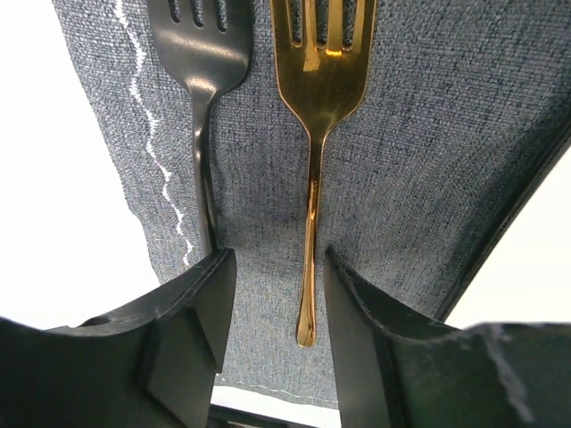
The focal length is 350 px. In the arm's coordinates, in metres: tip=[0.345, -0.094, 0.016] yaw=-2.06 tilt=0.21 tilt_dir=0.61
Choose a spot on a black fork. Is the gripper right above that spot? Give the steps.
Black fork: pixel (205, 51)
Going straight down, the gripper lands at: (279, 251)
Offset right in the image: about -0.018 m
Offset up in the image: about 0.083 m
Image right, in the arm's axes = (cos(yaw), sin(yaw)) = (cos(-2.06), sin(-2.06)) = (-0.470, -0.883)
Image up, in the arm's axes = (-sin(yaw), cos(yaw)) = (0.883, -0.470)
Move = offset right * image right + offset up * image up = -0.018 * (-0.470, -0.883) + 0.083 * (0.883, -0.470) = (0.082, -0.023) m
Target = tip + move = (0.345, -0.094) + (0.082, -0.023) = (0.427, -0.117) m
Length of the move = sqrt(0.082^2 + (-0.023)^2) = 0.085 m
Lined up (within 0.02 m)? 0.085 >= 0.02, so no
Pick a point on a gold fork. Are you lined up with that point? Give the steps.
Gold fork: pixel (322, 78)
Going straight down, the gripper lands at: (279, 251)
Offset right in the image: about 0.014 m
Offset up in the image: about 0.079 m
Image right, in the arm's axes = (cos(yaw), sin(yaw)) = (cos(-2.06), sin(-2.06)) = (-0.470, -0.883)
Image up, in the arm's axes = (-sin(yaw), cos(yaw)) = (0.883, -0.470)
Move = offset right * image right + offset up * image up = 0.014 * (-0.470, -0.883) + 0.079 * (0.883, -0.470) = (0.063, -0.049) m
Target = tip + move = (0.345, -0.094) + (0.063, -0.049) = (0.408, -0.143) m
Length of the move = sqrt(0.063^2 + (-0.049)^2) = 0.080 m
Lined up (within 0.02 m)? 0.080 >= 0.02, so no
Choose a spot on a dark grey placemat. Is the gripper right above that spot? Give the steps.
Dark grey placemat: pixel (468, 89)
Going straight down, the gripper lands at: (279, 251)
Offset right in the image: about 0.049 m
Offset up in the image: about 0.080 m
Image right, in the arm's axes = (cos(yaw), sin(yaw)) = (cos(-2.06), sin(-2.06)) = (-0.470, -0.883)
Image up, in the arm's axes = (-sin(yaw), cos(yaw)) = (0.883, -0.470)
Move = offset right * image right + offset up * image up = 0.049 * (-0.470, -0.883) + 0.080 * (0.883, -0.470) = (0.048, -0.081) m
Target = tip + move = (0.345, -0.094) + (0.048, -0.081) = (0.393, -0.175) m
Length of the move = sqrt(0.048^2 + (-0.081)^2) = 0.094 m
Lined up (within 0.02 m)? 0.094 >= 0.02, so no
